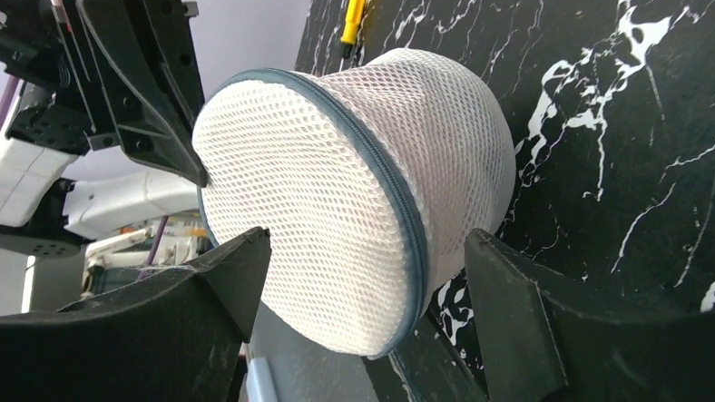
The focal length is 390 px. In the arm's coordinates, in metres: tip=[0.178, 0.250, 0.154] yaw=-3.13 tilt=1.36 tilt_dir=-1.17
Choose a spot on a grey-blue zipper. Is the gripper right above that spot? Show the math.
Grey-blue zipper: pixel (377, 159)
Going straight down, the gripper lands at: (404, 237)
Offset right in the picture ~ 0.005 m, after correcting for the viewing angle (in raw pixels, the point is left of the landing spot)
Offset up in the picture ~ 0.029 m
Picture right, in the arm's axes = (cos(yaw), sin(yaw)) = (cos(-3.13), sin(-3.13)) = (-1.000, -0.012)
Picture up, in the arm's axes = (-sin(yaw), cos(yaw)) = (0.012, -1.000)
Move = offset right * picture right + offset up * picture up = 0.005 * (-1.000, -0.012) + 0.029 * (0.012, -1.000) = (-0.005, -0.029) m
New position = tip + move = (0.178, 0.250) + (-0.005, -0.029) = (0.173, 0.221) m
Distance to move = sqrt((-0.005)**2 + (-0.029)**2) = 0.029 m
Lined up (within 0.02 m)? 0.029 >= 0.02, so no
